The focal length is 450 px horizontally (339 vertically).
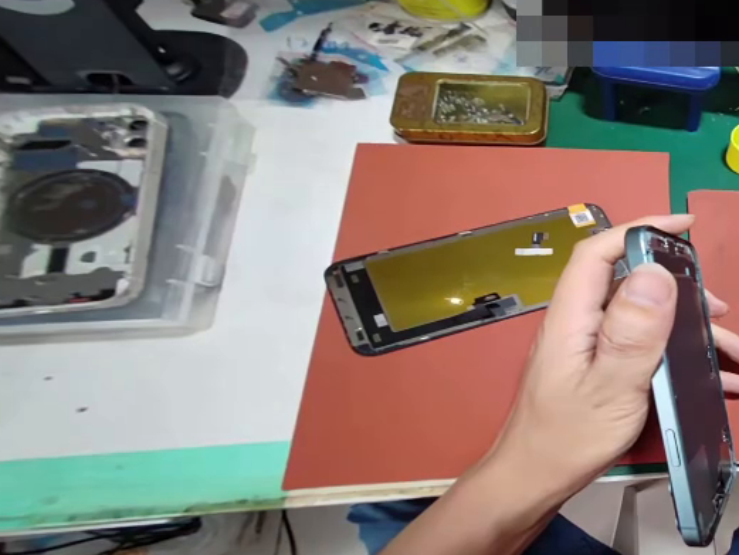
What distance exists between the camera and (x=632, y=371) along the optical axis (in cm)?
13.0

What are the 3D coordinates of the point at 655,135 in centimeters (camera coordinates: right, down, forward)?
(15.9, -13.4, 28.4)

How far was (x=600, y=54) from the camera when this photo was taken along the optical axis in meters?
0.271

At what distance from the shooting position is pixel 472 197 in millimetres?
304

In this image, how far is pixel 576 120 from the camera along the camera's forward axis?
312 mm

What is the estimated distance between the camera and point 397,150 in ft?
1.127

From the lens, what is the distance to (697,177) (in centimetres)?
25.6

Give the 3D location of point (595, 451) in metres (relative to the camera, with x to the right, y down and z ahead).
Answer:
(0.061, 0.080, 0.147)

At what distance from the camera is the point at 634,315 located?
0.407ft

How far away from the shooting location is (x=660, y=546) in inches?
31.11

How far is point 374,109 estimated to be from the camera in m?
0.368
